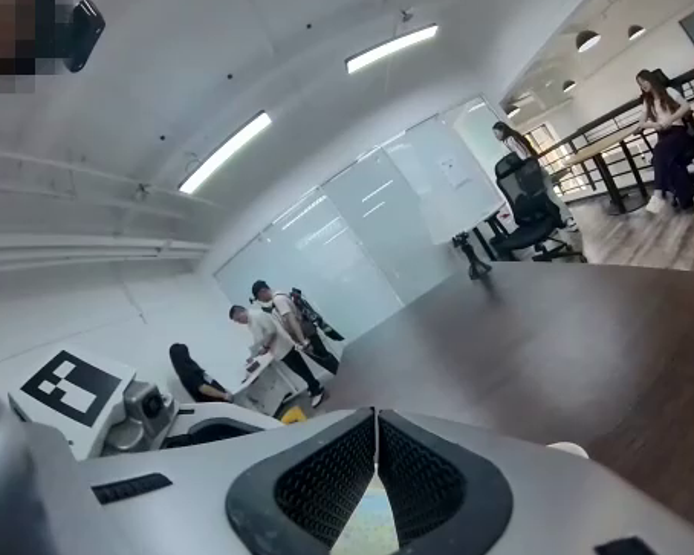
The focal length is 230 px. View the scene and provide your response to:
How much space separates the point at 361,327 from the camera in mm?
3272

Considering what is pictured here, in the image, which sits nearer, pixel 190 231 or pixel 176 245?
pixel 176 245

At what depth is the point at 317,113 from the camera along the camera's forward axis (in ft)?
10.075

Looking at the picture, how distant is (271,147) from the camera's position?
3.176 m

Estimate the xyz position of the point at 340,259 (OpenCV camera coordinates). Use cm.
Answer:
(-9.8, -25.6, 322.3)

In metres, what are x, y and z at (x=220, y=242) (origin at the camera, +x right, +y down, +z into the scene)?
(-1.931, -0.549, 3.382)

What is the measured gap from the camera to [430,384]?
439 mm

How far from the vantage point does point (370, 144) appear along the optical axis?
3.069m

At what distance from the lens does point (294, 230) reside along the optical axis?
128.35 inches

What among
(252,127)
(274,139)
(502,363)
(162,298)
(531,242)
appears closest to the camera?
(502,363)

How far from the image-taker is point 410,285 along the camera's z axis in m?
3.159

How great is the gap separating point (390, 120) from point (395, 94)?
472 millimetres

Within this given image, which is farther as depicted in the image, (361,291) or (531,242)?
(361,291)

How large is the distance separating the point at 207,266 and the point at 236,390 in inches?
79.79

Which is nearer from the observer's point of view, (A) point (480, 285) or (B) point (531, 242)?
(A) point (480, 285)

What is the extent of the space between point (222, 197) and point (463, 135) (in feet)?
12.275

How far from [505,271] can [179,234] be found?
4.205 meters

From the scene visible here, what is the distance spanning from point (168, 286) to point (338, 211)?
2530 mm

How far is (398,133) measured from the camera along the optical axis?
302.0 cm

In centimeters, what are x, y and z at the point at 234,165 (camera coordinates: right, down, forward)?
(-171.6, -168.4, 323.6)

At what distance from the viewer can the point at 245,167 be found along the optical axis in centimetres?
323.6

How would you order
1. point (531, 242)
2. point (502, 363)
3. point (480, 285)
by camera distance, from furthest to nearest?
point (531, 242), point (480, 285), point (502, 363)

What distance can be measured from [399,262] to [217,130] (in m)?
2.888
